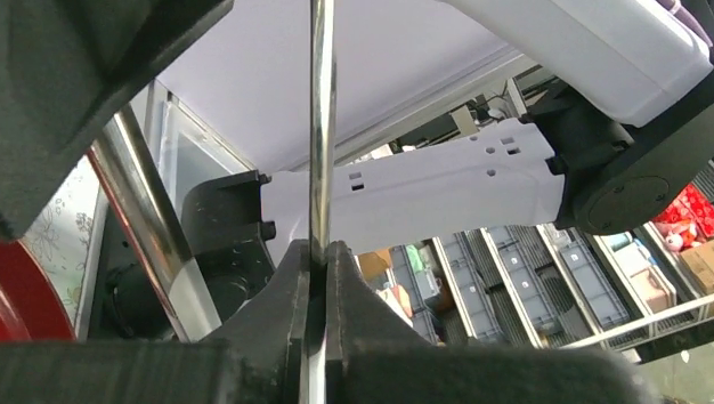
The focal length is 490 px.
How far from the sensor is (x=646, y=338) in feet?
11.139

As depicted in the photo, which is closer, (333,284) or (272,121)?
(333,284)

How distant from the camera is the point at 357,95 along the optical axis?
0.682m

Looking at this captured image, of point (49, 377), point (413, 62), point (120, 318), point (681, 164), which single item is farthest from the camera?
point (413, 62)

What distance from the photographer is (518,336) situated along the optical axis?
359.1cm

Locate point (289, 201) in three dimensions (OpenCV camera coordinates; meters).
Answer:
(-0.047, -0.001, 0.331)

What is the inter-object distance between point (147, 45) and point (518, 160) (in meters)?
0.270

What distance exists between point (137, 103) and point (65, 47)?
1.670 ft

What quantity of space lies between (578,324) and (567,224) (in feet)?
11.725

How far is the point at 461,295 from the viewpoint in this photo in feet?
12.568

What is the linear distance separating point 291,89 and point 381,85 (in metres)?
0.126

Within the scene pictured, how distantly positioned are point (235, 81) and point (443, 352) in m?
0.628

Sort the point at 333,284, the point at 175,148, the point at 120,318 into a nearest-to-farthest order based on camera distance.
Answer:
the point at 333,284, the point at 120,318, the point at 175,148

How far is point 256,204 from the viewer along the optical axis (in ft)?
1.089

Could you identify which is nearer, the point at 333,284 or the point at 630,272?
the point at 333,284

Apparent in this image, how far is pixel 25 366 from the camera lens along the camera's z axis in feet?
0.105

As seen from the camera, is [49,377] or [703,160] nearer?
[49,377]

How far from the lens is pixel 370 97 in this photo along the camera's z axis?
690 mm

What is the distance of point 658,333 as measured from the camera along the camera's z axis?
132.92 inches

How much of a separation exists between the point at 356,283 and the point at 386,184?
0.726 feet

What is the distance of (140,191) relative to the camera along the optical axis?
0.338ft

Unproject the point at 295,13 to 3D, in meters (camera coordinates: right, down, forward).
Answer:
(-0.073, -0.223, 0.567)

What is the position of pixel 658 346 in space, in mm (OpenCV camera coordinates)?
(2046, 980, 3467)
